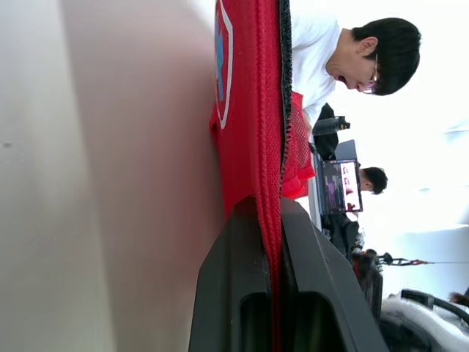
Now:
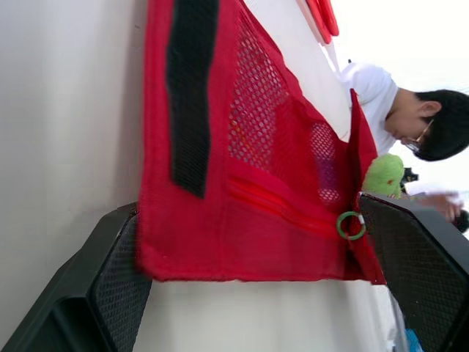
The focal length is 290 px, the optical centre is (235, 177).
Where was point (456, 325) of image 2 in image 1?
on the gripper
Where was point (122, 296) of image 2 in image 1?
on the gripper
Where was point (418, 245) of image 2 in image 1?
on the gripper
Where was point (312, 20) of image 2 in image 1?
out of view
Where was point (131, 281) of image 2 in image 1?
on the gripper
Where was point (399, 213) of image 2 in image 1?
on the gripper
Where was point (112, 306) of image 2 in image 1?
on the gripper
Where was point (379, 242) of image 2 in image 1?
on the gripper
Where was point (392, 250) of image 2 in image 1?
on the gripper
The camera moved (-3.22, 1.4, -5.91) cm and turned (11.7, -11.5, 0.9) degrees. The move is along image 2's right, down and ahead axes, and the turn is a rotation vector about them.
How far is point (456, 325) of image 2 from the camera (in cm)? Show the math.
Match in image 1: it moves with the camera, so can't triangulate
Estimated depth ≈ 6.2 cm
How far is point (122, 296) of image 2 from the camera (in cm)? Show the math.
Match in image 1: it moves with the camera, so can't triangulate
Estimated depth ≈ 6.8 cm
